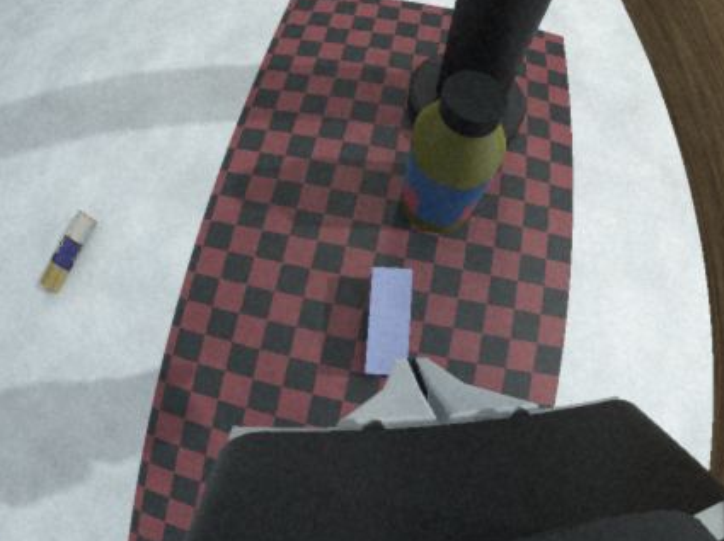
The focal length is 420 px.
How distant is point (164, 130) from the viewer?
30.5 centimetres

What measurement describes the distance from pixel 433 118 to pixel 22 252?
1.118ft

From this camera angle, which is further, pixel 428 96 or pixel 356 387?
pixel 428 96

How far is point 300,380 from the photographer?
25.8 cm

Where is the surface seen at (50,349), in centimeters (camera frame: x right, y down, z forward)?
(-23.9, 6.4, 26.1)

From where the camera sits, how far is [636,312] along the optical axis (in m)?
0.27

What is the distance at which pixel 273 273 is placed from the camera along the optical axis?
275 millimetres

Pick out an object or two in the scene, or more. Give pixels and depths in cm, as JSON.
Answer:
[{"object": "bottle", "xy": [453, 152], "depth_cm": 19.2}, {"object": "block", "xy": [389, 318], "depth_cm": 23.9}, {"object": "battery", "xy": [67, 252], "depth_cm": 26.3}]

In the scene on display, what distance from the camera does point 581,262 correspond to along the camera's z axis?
0.28m

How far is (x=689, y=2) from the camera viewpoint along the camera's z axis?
45.0 cm

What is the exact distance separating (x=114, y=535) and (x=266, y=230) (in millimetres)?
253

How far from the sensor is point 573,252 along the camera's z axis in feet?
0.91

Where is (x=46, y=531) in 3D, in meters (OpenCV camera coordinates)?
(-0.245, 0.211, 0.224)

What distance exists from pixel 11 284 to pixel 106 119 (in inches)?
6.64

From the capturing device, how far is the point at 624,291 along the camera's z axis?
271 mm

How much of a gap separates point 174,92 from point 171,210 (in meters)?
0.11
